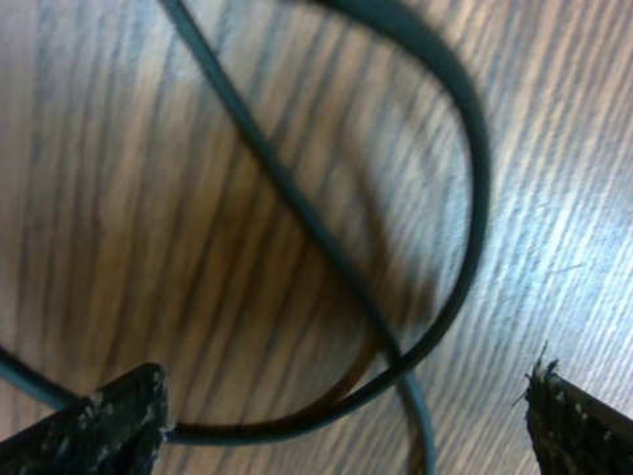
1. Depth to the surface at [505, 222], please.
[1] 72 millimeters
[2] 166 millimeters
[3] 109 millimeters
[4] 48 millimeters
[3] 109 millimeters
2. How far from the camera would you say the surface at [140, 429] is?
[1] 50 millimeters
[2] 87 millimeters
[3] 150 millimeters
[4] 29 millimeters
[2] 87 millimeters
3. Estimate how far the surface at [522, 327] lies from the surface at [505, 222] in the physical scene.
[1] 33 millimeters
[2] 23 millimeters
[1] 33 millimeters
4. Guess how far the surface at [384, 400] is from the lens.
[1] 122 millimeters
[2] 243 millimeters
[3] 172 millimeters
[4] 87 millimeters
[1] 122 millimeters
5. distance the surface at [140, 429] and the surface at [384, 400]
[1] 138 millimeters
[2] 31 millimeters
[3] 66 millimeters
[3] 66 millimeters
6. Along the viewing direction, how far away is the surface at [522, 327]?
[1] 119 millimeters
[2] 62 millimeters
[3] 231 millimeters
[1] 119 millimeters
